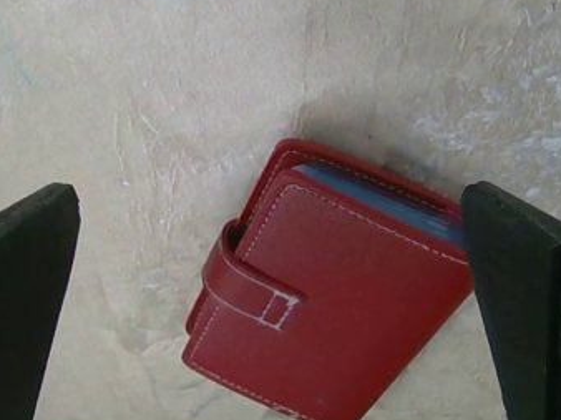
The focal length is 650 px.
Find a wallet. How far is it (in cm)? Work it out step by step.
Pixel: (326, 291)
Opposite edges: (220, 234), (429, 339)
Apparent size = √((429 - 220)² + (339 - 234)²) = 234 px
Actual size ≈ 7.7 cm
Depth = focal length × actual size / apparent size = 650 × 7.7 / 234 = 21.4 cm
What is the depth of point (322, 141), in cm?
21.2
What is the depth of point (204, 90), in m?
0.215
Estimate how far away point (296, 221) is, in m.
0.196
